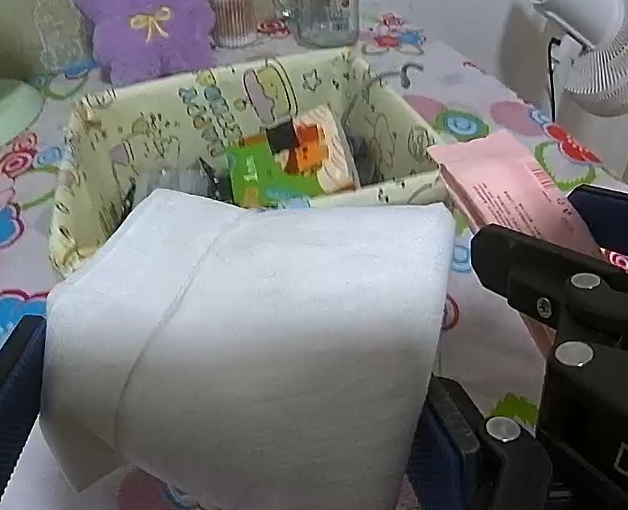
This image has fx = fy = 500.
[request] How far back from the lens is the spot at pixel [605, 372]? (in mm) Digits only.
[reply] 69
[request] Estimate the extra distance from the camera to the spot at pixel [219, 24] compared with the spot at pixel [482, 450]. (in mm) Digits only.
[reply] 459
[request] What distance separates the spot at pixel [445, 22] from the camera? (in mm) Digits only.
[reply] 740
[request] Could you check if the spot at pixel [54, 368] is closer to the camera than 200mm?
[reply] Yes.
[request] Which is farther away in this picture, the spot at pixel [65, 371] or the spot at pixel [35, 470]?
[reply] spot at pixel [35, 470]
[request] Could you work out the distance between the spot at pixel [35, 470] and the spot at pixel [54, 368]? (in mm) Digits only.
[reply] 174
